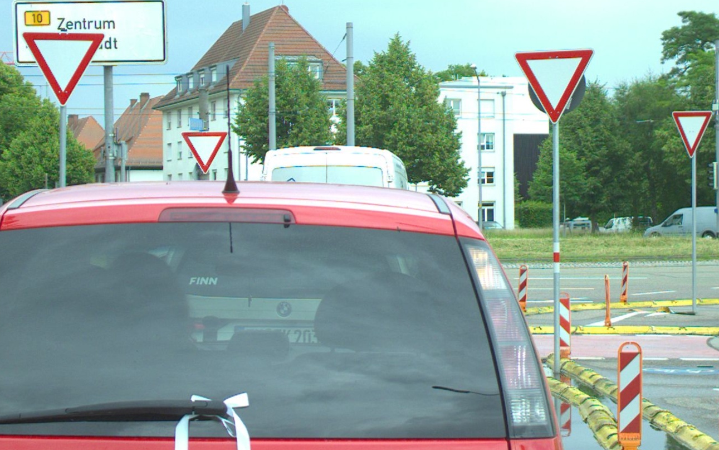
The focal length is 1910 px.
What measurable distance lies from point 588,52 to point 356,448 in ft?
50.8

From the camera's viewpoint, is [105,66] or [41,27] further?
[41,27]

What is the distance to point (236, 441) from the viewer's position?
152 inches

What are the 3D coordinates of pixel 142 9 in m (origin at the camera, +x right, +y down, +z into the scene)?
(-2.63, -2.60, 23.17)

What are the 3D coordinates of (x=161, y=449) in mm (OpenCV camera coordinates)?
(-406, 457, 3900)

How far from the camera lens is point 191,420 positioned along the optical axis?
13.1 ft

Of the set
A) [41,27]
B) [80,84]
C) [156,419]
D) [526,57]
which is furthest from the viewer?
[41,27]

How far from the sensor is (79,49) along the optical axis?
1905 cm

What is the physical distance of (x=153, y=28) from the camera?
914 inches

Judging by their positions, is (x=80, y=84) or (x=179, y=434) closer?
(x=179, y=434)

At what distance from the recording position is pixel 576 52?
19.2 meters

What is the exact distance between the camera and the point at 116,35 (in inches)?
912

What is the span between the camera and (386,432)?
3970 mm

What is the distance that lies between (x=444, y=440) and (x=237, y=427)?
43 centimetres

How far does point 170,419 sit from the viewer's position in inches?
150

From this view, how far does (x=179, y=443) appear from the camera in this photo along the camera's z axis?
3.90 meters

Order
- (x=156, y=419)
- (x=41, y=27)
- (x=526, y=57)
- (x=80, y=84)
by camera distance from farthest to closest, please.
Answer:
(x=41, y=27)
(x=526, y=57)
(x=80, y=84)
(x=156, y=419)

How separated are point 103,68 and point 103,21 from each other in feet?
13.7

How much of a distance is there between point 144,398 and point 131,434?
0.08m

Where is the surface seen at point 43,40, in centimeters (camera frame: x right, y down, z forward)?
(-382, -221, 2301)

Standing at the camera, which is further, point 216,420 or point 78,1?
point 78,1

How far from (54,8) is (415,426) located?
19669mm

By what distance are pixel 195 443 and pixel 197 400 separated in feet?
0.40
